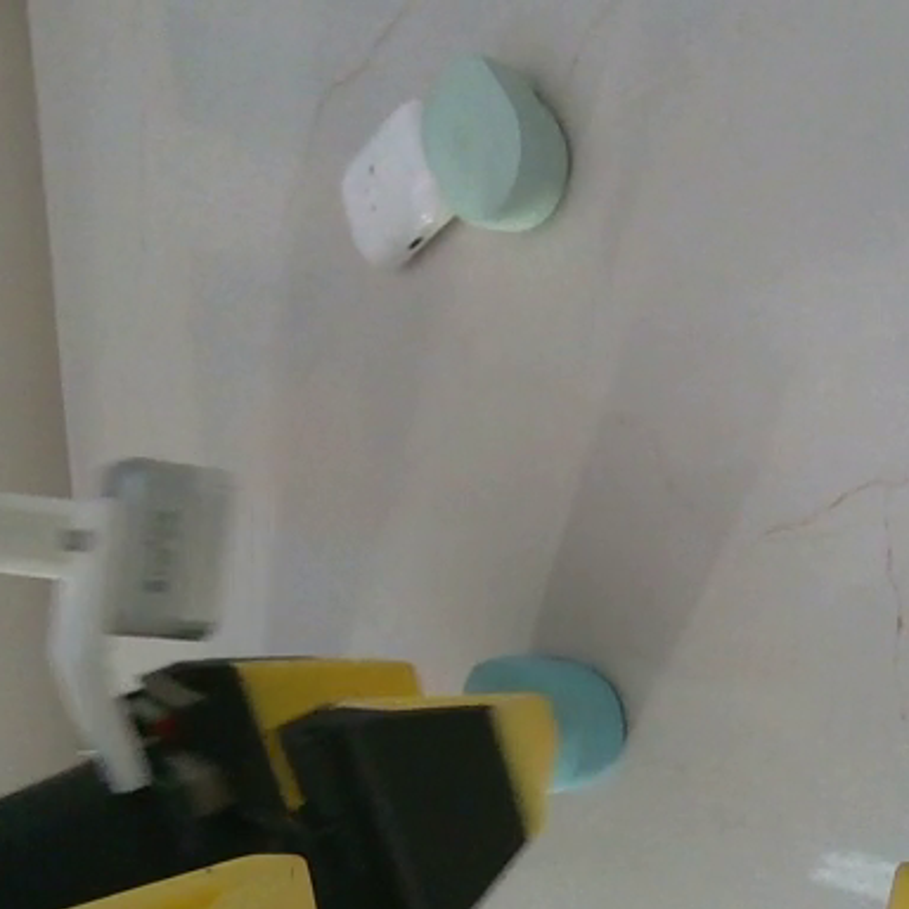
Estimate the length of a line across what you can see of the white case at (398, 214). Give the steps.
Physical span ≈ 4.5 cm
Edges: (376, 134), (410, 259)
Span in pixels = √((410 − 376)² + (259 − 134)²) = 130 px
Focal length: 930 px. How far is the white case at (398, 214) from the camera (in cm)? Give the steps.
Distance = focal length × physical span ÷ span in pixels = 930 × 4.5 ÷ 130 = 32.2 cm
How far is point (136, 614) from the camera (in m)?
0.207
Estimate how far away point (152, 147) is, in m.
0.534
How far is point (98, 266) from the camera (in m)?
0.618
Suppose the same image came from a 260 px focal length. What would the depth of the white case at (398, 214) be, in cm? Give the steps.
Distance = focal length × physical span ÷ span in pixels = 260 × 4.5 ÷ 130 = 9.0 cm
